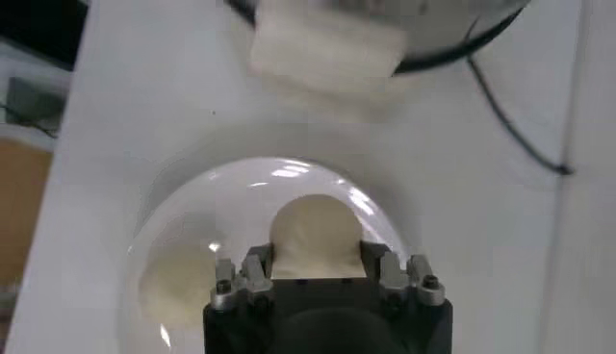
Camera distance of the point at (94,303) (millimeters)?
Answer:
329 millimeters
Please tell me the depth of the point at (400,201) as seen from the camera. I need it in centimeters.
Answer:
36.7 centimeters
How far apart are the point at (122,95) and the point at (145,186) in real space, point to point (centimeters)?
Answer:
10.3 centimeters
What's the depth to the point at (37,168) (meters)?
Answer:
1.003 meters
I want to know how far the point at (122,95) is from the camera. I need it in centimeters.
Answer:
34.4 centimeters
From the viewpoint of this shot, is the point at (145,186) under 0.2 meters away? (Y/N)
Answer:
N
